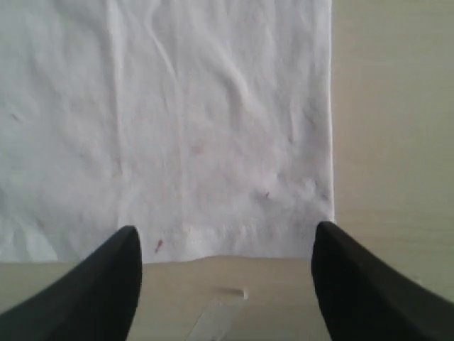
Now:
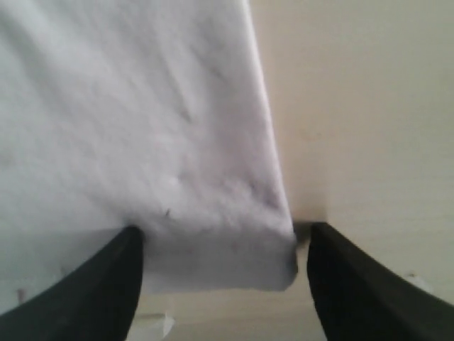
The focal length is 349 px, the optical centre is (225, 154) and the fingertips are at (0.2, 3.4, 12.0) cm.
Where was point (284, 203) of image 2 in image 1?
[332, 198]
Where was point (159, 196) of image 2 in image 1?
[265, 183]
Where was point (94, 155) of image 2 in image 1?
[241, 154]
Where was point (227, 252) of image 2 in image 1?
[293, 228]
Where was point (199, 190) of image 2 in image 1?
[287, 183]
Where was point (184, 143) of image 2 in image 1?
[286, 155]
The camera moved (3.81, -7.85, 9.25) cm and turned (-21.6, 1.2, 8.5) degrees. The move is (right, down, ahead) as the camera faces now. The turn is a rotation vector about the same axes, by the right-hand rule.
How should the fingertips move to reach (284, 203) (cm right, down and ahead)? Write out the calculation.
Same point in image 1: (332, 198)
Lens distortion: small
Without the rotation = (332, 198) rotated by (21.6, -1.2, -8.5) degrees = (323, 48)
Parallax in y = 48 − 203 = -155 px
Pixels from centre = 48 − 154 = -106 px
Depth = (focal length × move down − pixels from centre × move ahead) ÷ parallax = (349 × (-7.85) − (-106) × 9.25) ÷ (-155) = (-2739.65 − (-980.5)) ÷ (-155) = -1759.15 ÷ (-155) = 11.3 cm
Right of the camera = (x − centre x) × depth ÷ focal length = (284 − 225) × 11.3 ÷ 349 = 1.9 cm
Down from the camera = (y − centre y) × depth ÷ focal length = (203 − 154) × 11.3 ÷ 349 = 1.6 cm
Offset = (right, down, depth) − fingertips = (1.9, 1.6, 11.3) − (0.2, 3.4, 12.0) = (1.7, -1.8, -0.7) cm
Between the fingers? no
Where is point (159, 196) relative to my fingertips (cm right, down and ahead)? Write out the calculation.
Same point in image 1: (265, 183)
Lens distortion: small
Without the rotation = (265, 183) rotated by (21.6, -1.2, -8.5) degrees = (253, 43)
Parallax in y = 43 − 196 = -153 px
Pixels from centre = 43 − 154 = -111 px
Depth = (focal length × move down − pixels from centre × move ahead) ÷ parallax = (349 × (-7.85) − (-111) × 9.25) ÷ (-153) = (-2739.65 − (-1026.75)) ÷ (-153) = -1712.9 ÷ (-153) = 11.2 cm
Right of the camera = (x − centre x) × depth ÷ focal length = (159 − 225) × 11.2 ÷ 349 = -2.1 cm
Down from the camera = (y − centre y) × depth ÷ focal length = (196 − 154) × 11.2 ÷ 349 = 1.3 cm
Offset = (right, down, depth) − fingertips = (-2.1, 1.3, 11.2) − (0.2, 3.4, 12.0) = (-2.3, -2.1, -0.8) cm
Between the fingers? no
